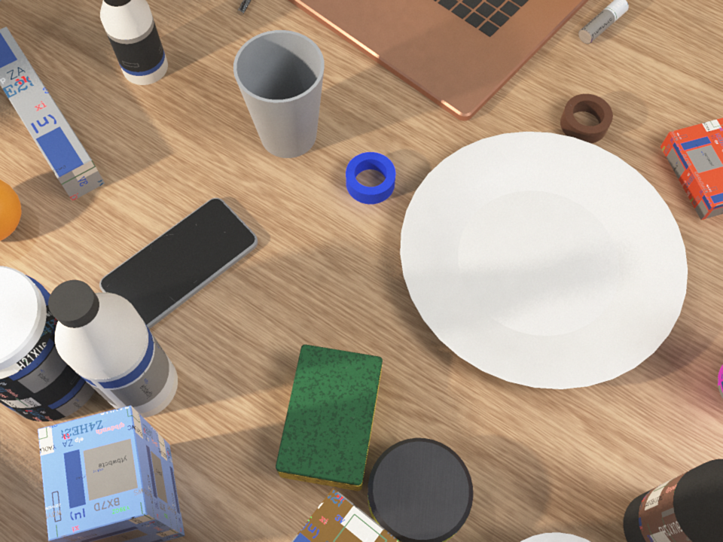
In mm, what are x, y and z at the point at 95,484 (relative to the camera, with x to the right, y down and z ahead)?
(-183, 146, 542)

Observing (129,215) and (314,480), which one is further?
(129,215)

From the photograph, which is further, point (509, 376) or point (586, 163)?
point (586, 163)

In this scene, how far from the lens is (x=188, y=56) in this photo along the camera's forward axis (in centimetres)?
85.9

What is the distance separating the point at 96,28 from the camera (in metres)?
0.875

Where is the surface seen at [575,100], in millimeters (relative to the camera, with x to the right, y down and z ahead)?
(219, -175, 813)

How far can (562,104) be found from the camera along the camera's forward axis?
2.736ft

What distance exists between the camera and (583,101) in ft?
2.669

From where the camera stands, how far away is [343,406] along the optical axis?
0.663 metres

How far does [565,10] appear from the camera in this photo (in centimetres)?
87.2

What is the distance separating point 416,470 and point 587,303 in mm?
231

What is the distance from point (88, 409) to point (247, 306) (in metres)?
0.166

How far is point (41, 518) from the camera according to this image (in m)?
0.656

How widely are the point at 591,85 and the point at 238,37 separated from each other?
386 millimetres

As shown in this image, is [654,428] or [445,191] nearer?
[654,428]

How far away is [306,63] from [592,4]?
356mm

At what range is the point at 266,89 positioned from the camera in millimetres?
787
